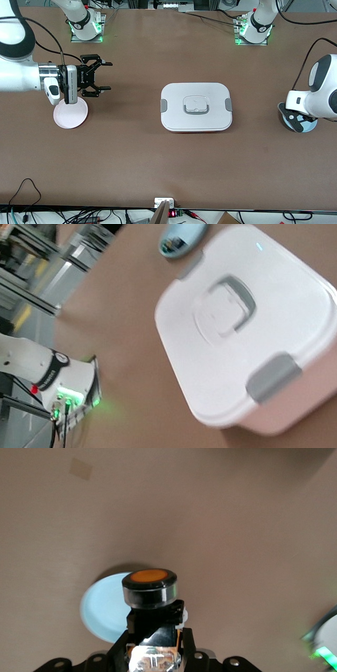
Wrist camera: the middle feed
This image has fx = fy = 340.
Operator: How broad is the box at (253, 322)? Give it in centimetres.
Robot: around 32.2 cm
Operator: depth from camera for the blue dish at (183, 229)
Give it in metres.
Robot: around 1.019 m
